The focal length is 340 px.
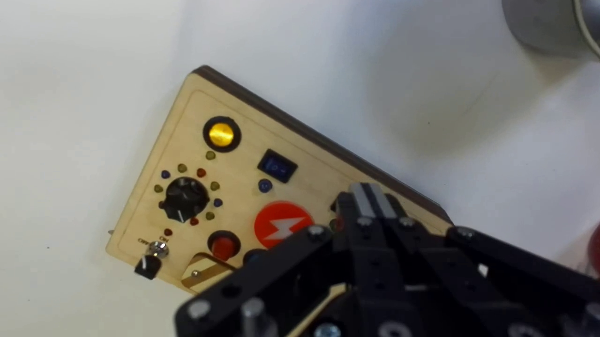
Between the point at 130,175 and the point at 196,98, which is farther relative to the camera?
the point at 130,175

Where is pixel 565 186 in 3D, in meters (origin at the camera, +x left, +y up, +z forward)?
(-0.178, -0.011, 0.231)

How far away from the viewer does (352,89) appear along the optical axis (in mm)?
214

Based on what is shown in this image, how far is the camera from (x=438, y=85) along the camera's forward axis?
0.210 metres

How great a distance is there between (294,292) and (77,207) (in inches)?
8.63

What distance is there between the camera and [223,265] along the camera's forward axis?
23.5 cm

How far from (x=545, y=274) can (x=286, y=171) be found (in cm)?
13.7

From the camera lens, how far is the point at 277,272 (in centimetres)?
10.0

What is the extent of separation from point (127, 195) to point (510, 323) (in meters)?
0.250

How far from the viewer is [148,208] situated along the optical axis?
224 millimetres

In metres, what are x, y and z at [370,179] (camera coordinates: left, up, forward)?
(-0.042, -0.006, 0.209)

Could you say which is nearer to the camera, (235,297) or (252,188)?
(235,297)

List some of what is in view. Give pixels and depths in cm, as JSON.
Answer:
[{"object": "dark blue switch", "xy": [277, 165], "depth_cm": 20.7}, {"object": "red knob", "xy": [224, 246], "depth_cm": 22.4}, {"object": "yellow btn", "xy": [221, 135], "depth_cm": 20.0}, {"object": "silver pot", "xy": [543, 23], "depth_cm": 16.1}, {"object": "wooden board", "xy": [241, 184], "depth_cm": 21.4}, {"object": "white tbl", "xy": [94, 94], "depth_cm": 22.5}]

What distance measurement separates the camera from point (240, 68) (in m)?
0.213

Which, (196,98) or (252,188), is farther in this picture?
(252,188)

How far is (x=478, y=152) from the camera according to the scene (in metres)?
0.226

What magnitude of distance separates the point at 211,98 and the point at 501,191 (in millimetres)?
200

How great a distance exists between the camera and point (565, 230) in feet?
0.803
